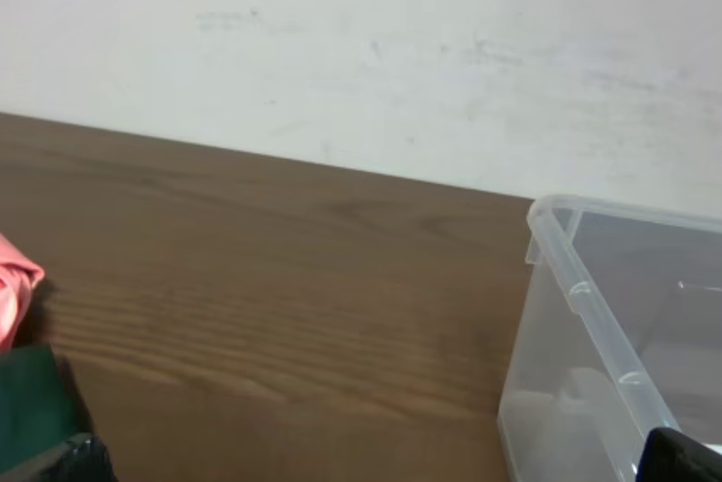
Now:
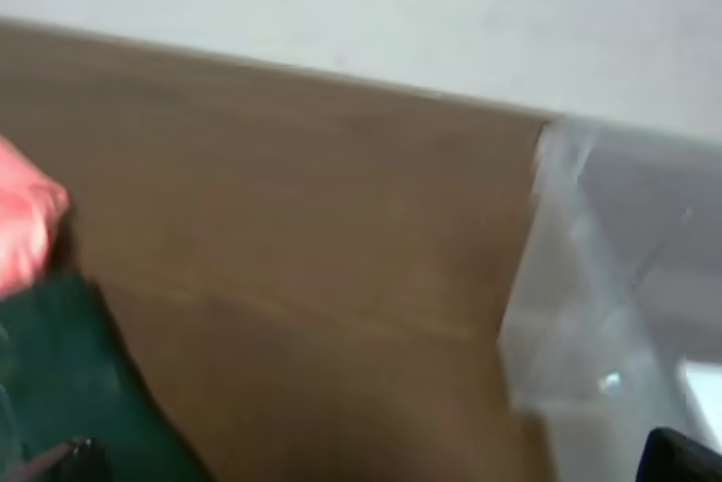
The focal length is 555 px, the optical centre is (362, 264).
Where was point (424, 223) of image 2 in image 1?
[414, 303]
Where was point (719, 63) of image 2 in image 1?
[690, 150]
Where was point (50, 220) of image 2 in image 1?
[22, 298]
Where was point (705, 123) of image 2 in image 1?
[683, 206]
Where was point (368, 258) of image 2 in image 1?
[357, 337]
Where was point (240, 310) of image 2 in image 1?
[222, 392]
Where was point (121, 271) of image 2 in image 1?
[96, 352]
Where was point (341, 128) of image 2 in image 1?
[328, 212]
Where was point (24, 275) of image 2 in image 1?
out of view
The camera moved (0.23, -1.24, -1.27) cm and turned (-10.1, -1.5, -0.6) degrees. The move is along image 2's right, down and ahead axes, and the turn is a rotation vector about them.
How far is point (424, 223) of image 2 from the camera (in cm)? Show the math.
In image 1: (414, 303)
Lens distortion: small
Without the rotation = (414, 303) rotated by (10.1, 1.5, 0.6) degrees = (429, 205)
Disparity in y = 205 - 223 = -18 px
Pixels from centre = 205 - 264 = -59 px
Depth = (focal length * move down - pixels from centre * move ahead) / disparity = (555 * (-1.24) - (-59) * (-1.27)) / (-18) = (-688.2 - 74.93) / (-18) = -763.13 / (-18) = 42.4 cm
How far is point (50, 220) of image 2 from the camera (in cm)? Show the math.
In image 1: (22, 298)
Lens distortion: small
Without the rotation = (22, 298) rotated by (10.1, 1.5, 0.6) degrees = (40, 197)
Disparity in y = 197 - 220 = -23 px
Pixels from centre = 197 - 264 = -67 px
Depth = (focal length * move down - pixels from centre * move ahead) / disparity = (555 * (-1.24) - (-67) * (-1.27)) / (-23) = (-688.2 - 85.09) / (-23) = -773.29 / (-23) = 33.6 cm
